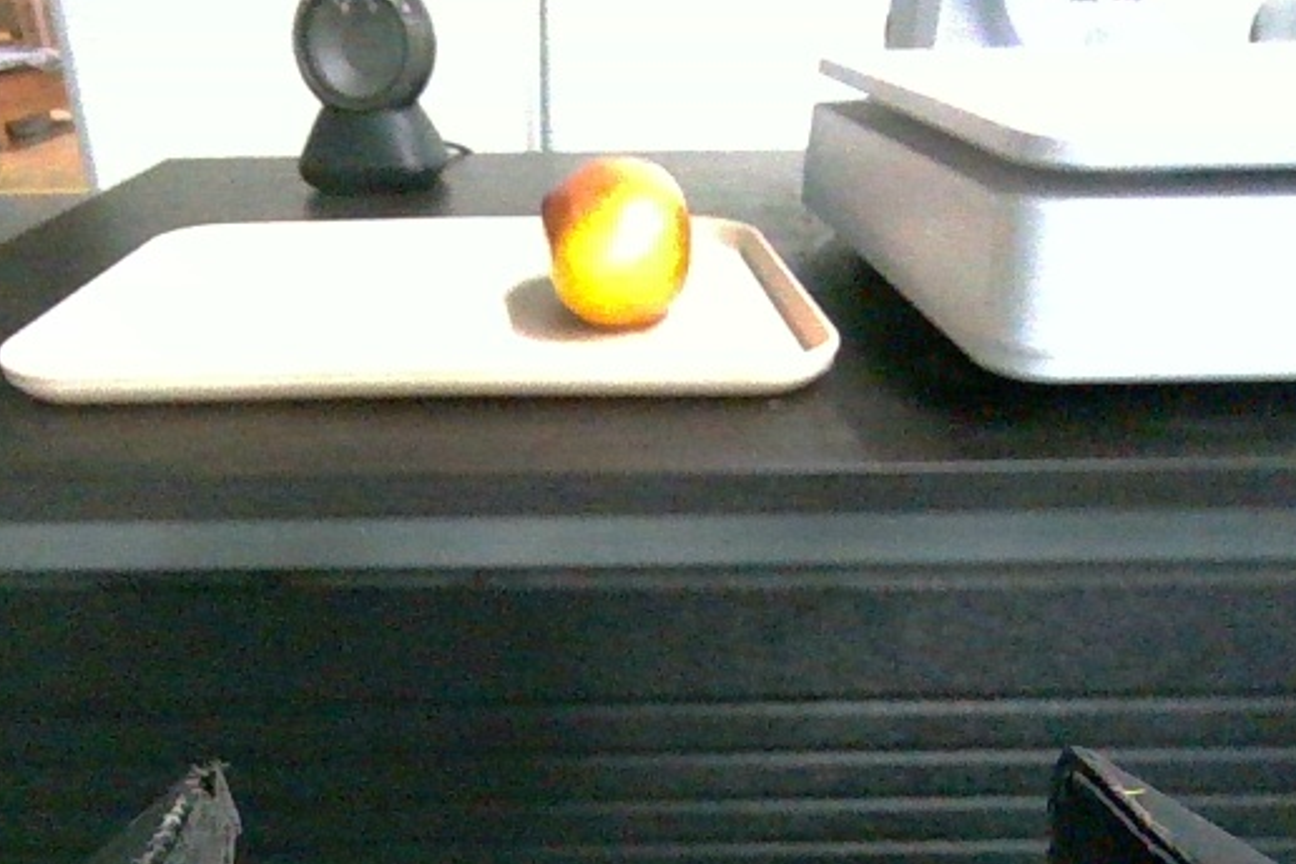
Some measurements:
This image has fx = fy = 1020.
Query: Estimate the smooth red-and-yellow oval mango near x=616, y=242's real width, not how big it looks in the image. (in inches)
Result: 2.2 inches
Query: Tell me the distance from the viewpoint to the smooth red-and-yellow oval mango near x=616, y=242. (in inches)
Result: 15.3 inches
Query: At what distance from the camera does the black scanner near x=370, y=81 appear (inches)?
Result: 26.0 inches
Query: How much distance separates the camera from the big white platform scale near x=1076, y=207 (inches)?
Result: 11.5 inches
